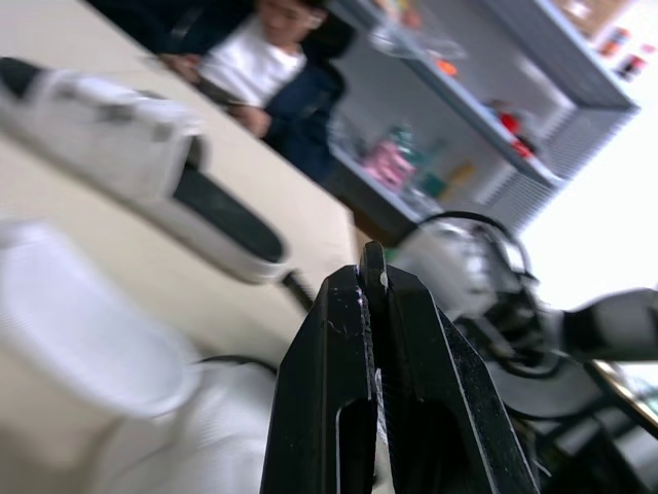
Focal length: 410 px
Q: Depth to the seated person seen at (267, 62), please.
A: Around 1171 mm.
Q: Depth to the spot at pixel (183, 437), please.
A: Around 141 mm.
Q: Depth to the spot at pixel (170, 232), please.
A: Around 322 mm.
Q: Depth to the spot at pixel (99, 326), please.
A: Around 141 mm.
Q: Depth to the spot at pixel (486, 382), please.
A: Around 63 mm.
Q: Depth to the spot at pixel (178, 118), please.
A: Around 306 mm.
